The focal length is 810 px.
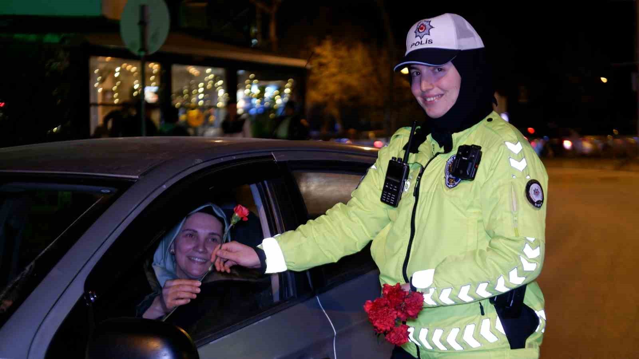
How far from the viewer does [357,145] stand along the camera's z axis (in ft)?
12.8

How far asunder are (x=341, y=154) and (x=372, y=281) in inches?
22.9

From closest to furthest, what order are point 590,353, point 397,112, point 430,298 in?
point 430,298 < point 590,353 < point 397,112

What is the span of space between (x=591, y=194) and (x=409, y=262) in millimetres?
15823

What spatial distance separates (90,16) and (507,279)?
11.4 m

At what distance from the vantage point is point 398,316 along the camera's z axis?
2.20m

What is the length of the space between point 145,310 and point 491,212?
4.29 feet

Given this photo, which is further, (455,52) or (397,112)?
(397,112)

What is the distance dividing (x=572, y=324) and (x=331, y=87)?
31.8 m

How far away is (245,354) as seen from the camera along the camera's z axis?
8.28 feet

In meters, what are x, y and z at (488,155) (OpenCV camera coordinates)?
(0.47, -0.07, 2.27)

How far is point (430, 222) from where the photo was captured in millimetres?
2318

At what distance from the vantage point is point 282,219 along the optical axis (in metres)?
3.05

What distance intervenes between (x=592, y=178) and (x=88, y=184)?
2124cm

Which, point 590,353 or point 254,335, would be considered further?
point 590,353

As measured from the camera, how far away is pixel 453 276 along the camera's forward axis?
2199mm

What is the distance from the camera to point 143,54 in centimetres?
770

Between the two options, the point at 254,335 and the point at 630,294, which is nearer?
the point at 254,335

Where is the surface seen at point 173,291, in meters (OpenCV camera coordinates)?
(-0.51, 0.39, 2.81)

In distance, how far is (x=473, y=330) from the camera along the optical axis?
2.29m

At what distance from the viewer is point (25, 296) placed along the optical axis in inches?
84.3

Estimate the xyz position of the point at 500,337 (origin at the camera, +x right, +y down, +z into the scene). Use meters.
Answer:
(0.51, 0.44, 2.27)

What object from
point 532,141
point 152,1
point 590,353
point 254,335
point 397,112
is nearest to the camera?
point 254,335
